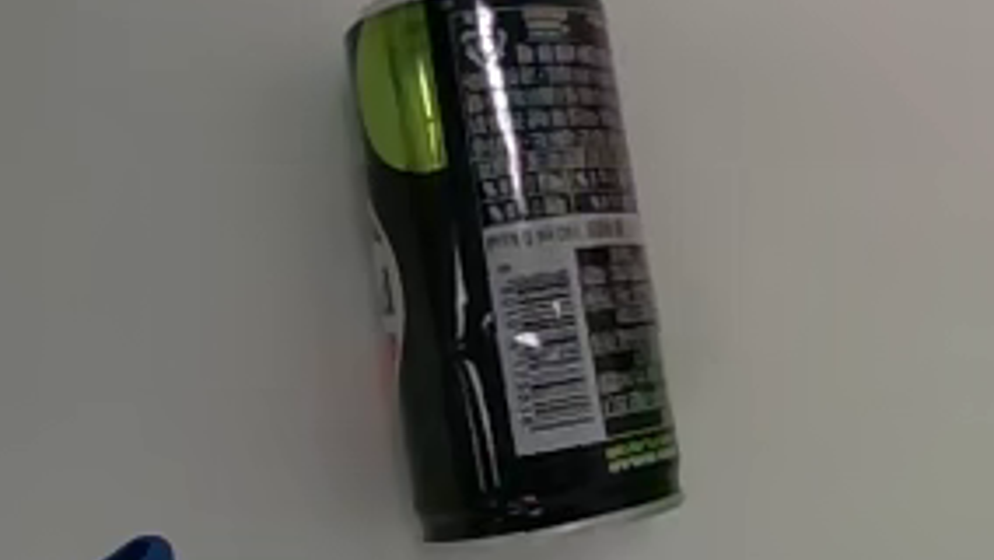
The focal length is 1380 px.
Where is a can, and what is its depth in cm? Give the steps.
Position in the image: (516, 292)
Opposite edges: (379, 276), (641, 231)
Apparent size = √((641 - 379)² + (276 - 231)²) = 266 px
Physical size ≈ 5.0 cm
Depth = focal length × physical size / apparent size = 1380 × 5.0 / 266 = 25.9 cm
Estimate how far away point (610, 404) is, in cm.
25.0
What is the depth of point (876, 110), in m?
0.356
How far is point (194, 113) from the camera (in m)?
0.276
